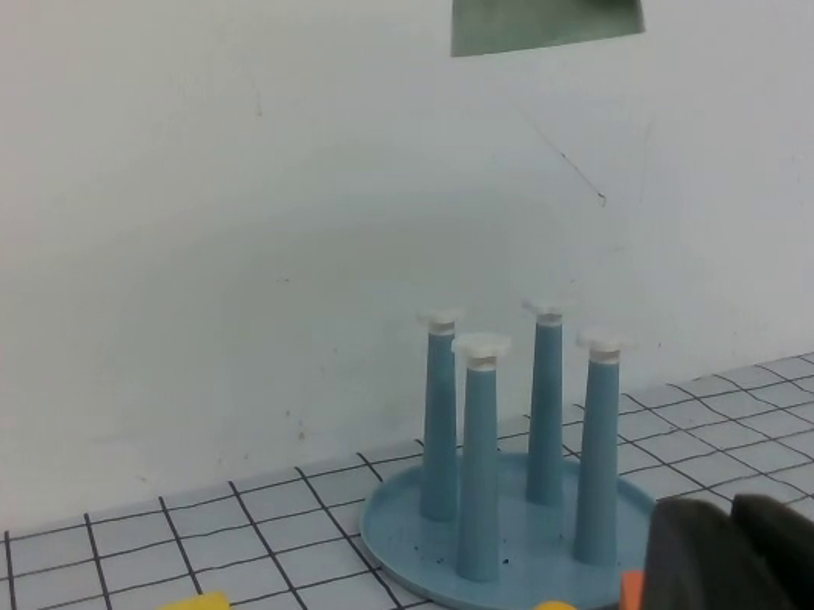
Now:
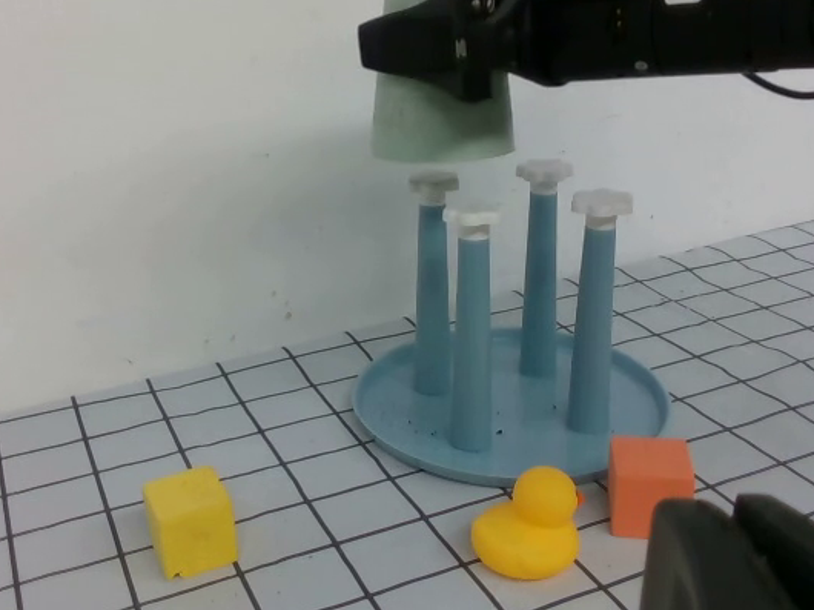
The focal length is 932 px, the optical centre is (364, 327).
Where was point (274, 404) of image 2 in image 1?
[285, 526]
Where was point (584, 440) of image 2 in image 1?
[592, 572]
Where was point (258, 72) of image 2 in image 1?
[280, 205]
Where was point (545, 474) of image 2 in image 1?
[557, 609]
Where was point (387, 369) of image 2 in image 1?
[395, 493]
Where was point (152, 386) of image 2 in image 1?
[165, 505]
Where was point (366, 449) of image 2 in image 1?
[376, 576]
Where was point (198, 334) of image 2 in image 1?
[212, 453]
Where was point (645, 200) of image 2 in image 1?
[652, 329]
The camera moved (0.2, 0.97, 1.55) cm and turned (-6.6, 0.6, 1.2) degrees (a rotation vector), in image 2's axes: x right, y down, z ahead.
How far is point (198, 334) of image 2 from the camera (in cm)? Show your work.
Match in image 1: (212, 453)
Lens distortion: small
With the camera's turn undone = (212, 453) rotated by (6.6, -0.6, -1.2) degrees = (205, 348)
Disparity in y = 348 - 334 = 14 px
Pixels from centre = 348 - 327 = 21 px
Depth = (focal length · move down - pixels from centre · move ahead) / disparity = (932 · 0.97 - 21 · 1.55) / 14 = (904.04 - 32.55) / 14 = 871.49 / 14 = 62.2 cm
